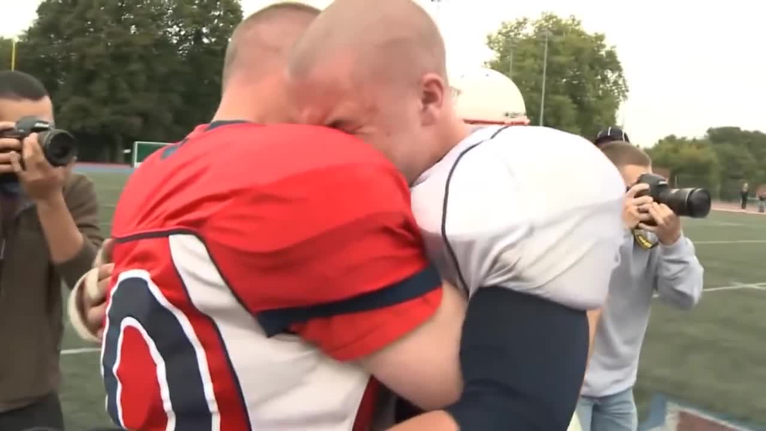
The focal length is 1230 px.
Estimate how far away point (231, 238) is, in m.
1.754
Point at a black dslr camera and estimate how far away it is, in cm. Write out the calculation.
Location: (675, 197)
Edges: (637, 182), (709, 210)
Size in the image = sqrt((709 - 637)^2 + (210 - 182)^2) = 77 px
Actual size ≈ 25.2 cm
Depth = focal length * actual size / size in the image = 1230 * 25.2 / 77 = 402.5 cm
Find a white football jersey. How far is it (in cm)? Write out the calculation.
Location: (524, 215)
Edges: (412, 188), (622, 237)
Size in the image = sqrt((622 - 412)^2 + (237 - 188)^2) = 216 px
Actual size ≈ 31.4 cm
Depth = focal length * actual size / size in the image = 1230 * 31.4 / 216 = 178.8 cm
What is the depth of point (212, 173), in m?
1.810
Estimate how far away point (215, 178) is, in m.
1.800
